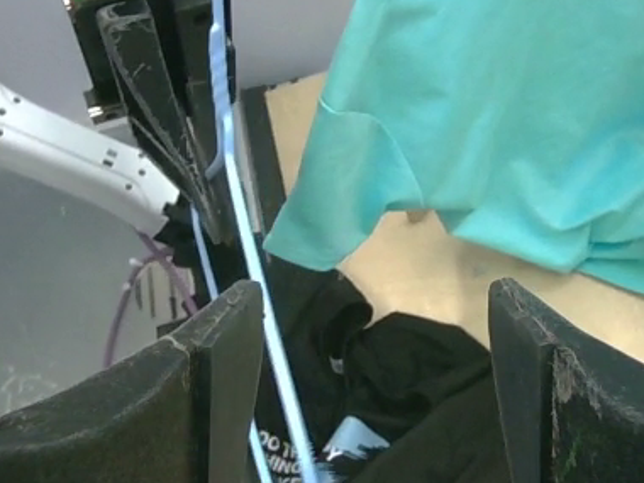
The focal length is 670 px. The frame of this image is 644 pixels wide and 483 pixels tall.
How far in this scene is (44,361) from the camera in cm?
73.8

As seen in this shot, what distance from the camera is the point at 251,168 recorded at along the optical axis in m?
0.820

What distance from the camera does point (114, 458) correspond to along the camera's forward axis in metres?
0.067

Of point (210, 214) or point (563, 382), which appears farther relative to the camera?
point (210, 214)

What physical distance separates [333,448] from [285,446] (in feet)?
0.180

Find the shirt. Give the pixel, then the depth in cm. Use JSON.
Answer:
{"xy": [421, 463], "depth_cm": 54.0}

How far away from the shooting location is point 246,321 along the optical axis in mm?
126

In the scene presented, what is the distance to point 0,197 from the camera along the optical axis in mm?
872

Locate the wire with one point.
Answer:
(255, 270)

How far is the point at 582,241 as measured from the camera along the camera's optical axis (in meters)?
0.631

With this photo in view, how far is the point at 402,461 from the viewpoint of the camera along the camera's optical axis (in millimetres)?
538

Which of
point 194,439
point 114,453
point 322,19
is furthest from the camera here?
point 322,19

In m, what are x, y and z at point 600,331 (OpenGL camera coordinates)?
(0.269, -0.087, -0.624)

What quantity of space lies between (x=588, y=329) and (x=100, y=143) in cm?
48.2

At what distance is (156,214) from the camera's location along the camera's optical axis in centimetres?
60.3

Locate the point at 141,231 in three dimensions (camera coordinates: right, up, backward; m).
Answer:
(-0.166, 0.010, -0.631)

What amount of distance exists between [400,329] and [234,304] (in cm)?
54.0

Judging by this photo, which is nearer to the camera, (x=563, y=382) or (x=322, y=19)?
(x=563, y=382)

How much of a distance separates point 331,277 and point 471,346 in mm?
156
